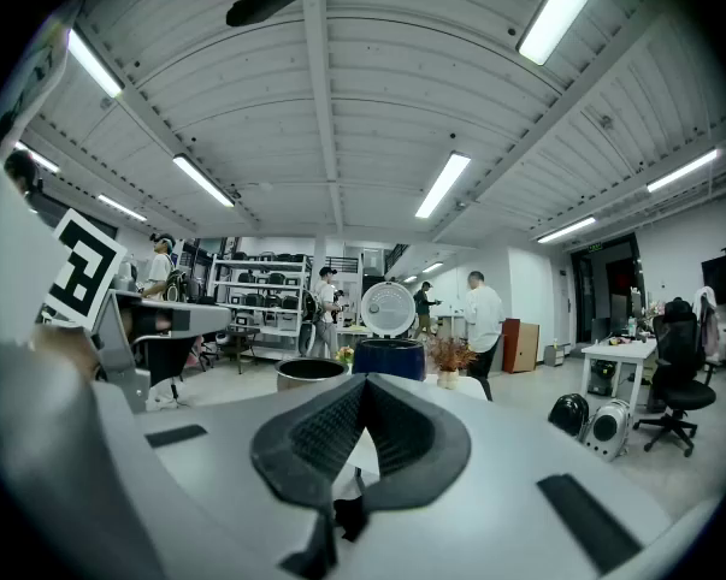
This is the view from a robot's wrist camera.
The range from the camera to the dark blue rice cooker seen at column 388, row 357 is 0.58 metres.
The camera is separated from the surface at column 283, row 299 by 3.12 metres.
Of the surface at column 224, row 348 and the inner pot seen at column 310, row 373, the camera is closer to the inner pot seen at column 310, row 373.
By my estimate, the surface at column 311, row 130 is 1.51 metres from the camera.
